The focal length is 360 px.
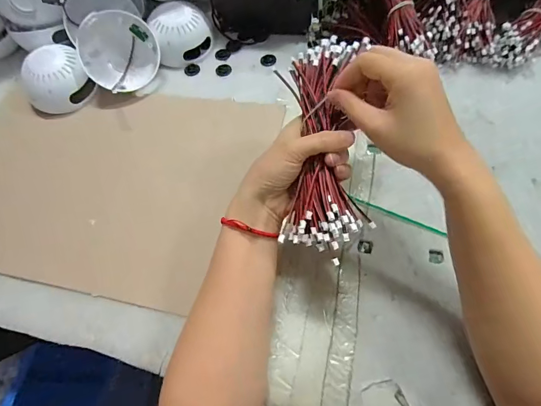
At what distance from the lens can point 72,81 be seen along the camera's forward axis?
21.38 inches

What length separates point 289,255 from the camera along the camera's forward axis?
42.9 centimetres

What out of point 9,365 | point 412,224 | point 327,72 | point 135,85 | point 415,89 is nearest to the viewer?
point 415,89

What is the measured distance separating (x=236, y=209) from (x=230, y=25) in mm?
415

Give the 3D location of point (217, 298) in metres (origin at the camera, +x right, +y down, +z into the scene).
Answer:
(-0.050, 0.091, 0.345)

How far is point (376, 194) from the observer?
463mm

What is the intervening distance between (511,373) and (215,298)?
260 millimetres

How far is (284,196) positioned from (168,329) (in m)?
0.210

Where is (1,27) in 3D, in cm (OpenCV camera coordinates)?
(-42.0, -27.3, 56.4)

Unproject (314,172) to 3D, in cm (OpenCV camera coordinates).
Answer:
(4.1, -2.9, 33.5)

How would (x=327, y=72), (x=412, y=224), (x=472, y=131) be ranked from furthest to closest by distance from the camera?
(x=472, y=131)
(x=412, y=224)
(x=327, y=72)

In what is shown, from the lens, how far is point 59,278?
0.443 metres

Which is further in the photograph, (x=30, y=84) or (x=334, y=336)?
(x=30, y=84)

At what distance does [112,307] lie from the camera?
1.406ft

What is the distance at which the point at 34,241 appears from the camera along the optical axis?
46.1 cm

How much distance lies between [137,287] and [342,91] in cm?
32.4

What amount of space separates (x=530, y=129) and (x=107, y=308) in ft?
1.956

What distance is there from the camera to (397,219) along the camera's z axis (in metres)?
0.444

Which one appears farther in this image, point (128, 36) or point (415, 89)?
point (128, 36)

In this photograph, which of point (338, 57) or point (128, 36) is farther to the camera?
point (128, 36)

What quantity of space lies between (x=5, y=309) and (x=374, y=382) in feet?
1.421

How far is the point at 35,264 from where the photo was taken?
0.448 m

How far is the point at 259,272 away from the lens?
35.1 cm
